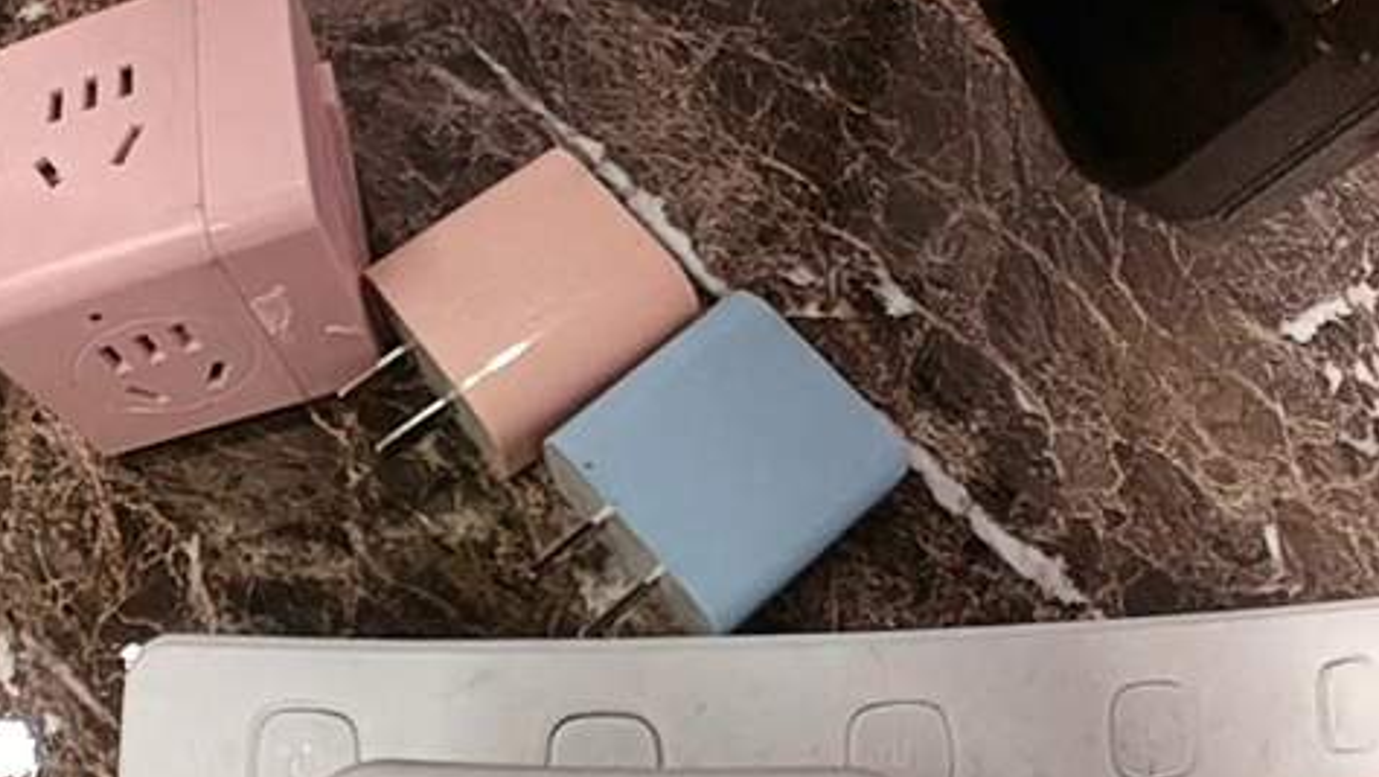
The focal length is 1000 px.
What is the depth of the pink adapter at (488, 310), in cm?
15.7
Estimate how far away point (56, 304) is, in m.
0.120
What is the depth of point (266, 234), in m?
0.125
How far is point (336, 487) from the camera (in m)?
0.161
